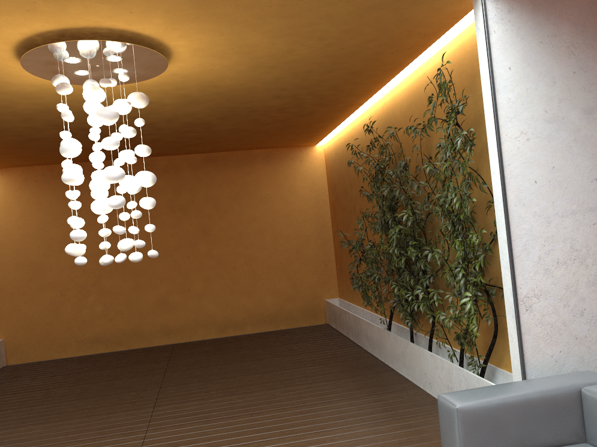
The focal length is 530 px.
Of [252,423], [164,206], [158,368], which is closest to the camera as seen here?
[252,423]

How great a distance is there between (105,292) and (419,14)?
6.55 metres

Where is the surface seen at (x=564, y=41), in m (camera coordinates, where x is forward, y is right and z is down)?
(3.41, 1.71, -1.17)

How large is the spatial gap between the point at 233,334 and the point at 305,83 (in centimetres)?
485

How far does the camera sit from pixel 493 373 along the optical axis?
4111mm

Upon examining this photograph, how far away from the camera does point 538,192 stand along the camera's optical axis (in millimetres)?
3349

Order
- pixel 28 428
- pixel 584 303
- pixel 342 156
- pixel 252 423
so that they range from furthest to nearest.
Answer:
pixel 342 156 > pixel 28 428 > pixel 252 423 > pixel 584 303

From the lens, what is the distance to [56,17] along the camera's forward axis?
3.15 m

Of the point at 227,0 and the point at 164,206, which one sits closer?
the point at 227,0

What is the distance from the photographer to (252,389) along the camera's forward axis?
5466 mm

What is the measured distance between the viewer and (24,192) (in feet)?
26.8

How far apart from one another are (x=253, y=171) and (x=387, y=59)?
4446mm

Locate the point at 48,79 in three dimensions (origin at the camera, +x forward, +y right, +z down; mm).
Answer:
(4055, -1914, -1099)

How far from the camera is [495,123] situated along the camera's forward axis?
331 cm

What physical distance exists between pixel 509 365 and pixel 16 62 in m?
4.20

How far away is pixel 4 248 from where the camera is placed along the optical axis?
809 cm

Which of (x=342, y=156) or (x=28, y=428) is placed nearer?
(x=28, y=428)

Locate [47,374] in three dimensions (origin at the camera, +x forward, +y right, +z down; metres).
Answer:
(7.12, -3.36, 2.02)

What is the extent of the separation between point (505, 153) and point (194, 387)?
161 inches

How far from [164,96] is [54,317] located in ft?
15.7

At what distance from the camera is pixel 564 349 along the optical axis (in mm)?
3346

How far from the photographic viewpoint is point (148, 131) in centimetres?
657

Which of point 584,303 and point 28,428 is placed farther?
point 28,428
